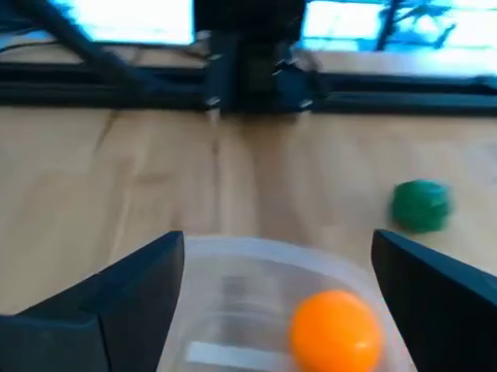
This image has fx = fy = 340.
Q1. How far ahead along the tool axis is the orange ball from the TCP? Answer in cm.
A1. 5.9 centimetres

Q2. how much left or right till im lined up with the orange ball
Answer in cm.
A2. right: 3.8 centimetres

